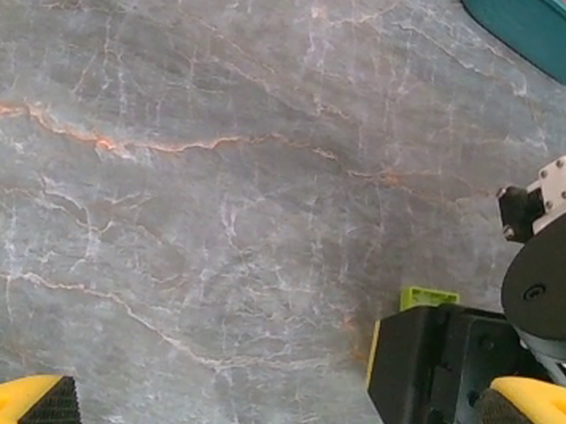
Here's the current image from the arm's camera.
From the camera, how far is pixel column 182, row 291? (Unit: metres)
0.309 m, roughly.

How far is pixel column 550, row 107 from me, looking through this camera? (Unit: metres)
It's 0.421 m away.

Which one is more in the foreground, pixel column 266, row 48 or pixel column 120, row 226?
Looks like pixel column 120, row 226.

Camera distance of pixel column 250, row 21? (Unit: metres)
The camera is 0.348 m from pixel column 250, row 21.

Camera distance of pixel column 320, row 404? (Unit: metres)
0.325 m from the camera.

